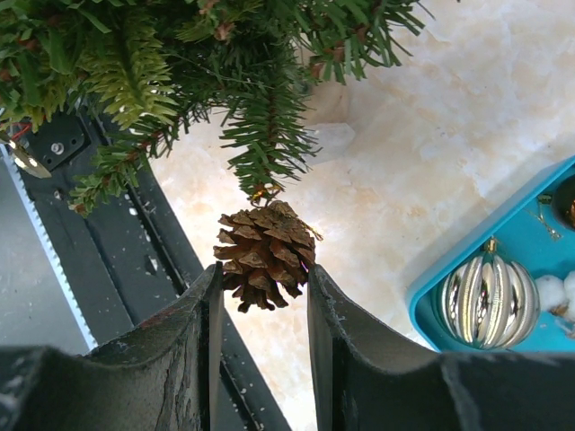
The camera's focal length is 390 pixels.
The scene depth at the point at (318, 278) is 0.125 m.
Between the point at (172, 235) and the point at (402, 326), the nearer to the camera turns out to be the point at (402, 326).
As the crow flies, the point at (402, 326) to the point at (402, 309) is 0.016 m.
In this photo, of the point at (138, 229) and the point at (402, 309), the more distant one is the point at (138, 229).
The straight-line distance between the point at (10, 252) and the point at (464, 322) is 0.496 m.
The scene depth at the point at (10, 252) is 0.456 m.
The point at (464, 322) sits 0.283 m from the camera.
